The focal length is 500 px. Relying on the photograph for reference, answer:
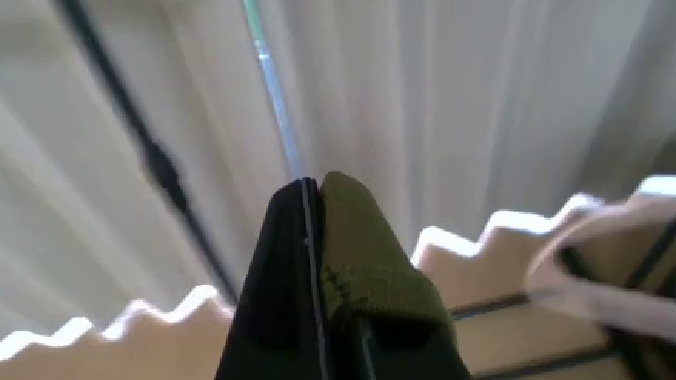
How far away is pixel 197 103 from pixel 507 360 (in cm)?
85.6

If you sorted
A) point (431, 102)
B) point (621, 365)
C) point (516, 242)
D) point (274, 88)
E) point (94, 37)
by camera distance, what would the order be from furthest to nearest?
point (516, 242), point (621, 365), point (431, 102), point (274, 88), point (94, 37)

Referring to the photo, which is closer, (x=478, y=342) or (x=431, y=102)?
(x=431, y=102)

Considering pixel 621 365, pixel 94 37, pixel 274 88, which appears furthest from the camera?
pixel 621 365

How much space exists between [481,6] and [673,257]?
0.69 m

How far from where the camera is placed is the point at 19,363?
1241 millimetres

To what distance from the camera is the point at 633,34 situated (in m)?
0.89

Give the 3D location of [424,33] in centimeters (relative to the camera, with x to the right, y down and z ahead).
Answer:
(12.9, -24.3, 82.1)

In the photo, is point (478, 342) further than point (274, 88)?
Yes

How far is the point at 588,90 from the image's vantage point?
98.2cm

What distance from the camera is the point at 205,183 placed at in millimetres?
947

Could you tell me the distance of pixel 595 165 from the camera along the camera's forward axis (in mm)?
1189

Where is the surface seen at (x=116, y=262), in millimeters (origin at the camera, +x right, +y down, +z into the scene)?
(-498, 161, 1080)

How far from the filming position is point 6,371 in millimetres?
1230

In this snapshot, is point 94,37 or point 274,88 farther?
point 274,88

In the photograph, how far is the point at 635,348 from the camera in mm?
1104

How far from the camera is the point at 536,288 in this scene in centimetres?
124.2

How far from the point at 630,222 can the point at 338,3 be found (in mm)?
973

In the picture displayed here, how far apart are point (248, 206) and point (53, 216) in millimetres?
391

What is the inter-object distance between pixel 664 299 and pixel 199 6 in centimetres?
105.9

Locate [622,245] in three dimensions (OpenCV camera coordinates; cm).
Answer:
(67.2, 13.4, 128.3)

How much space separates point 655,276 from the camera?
117.6 cm

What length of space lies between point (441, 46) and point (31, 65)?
620 mm
